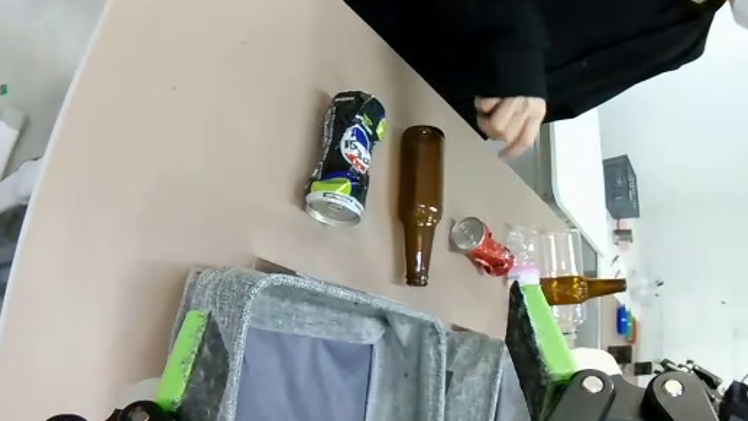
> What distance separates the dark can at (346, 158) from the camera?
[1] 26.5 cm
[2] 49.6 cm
[2]
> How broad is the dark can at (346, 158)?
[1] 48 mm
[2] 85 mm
[1]
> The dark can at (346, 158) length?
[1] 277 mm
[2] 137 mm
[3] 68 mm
[2]
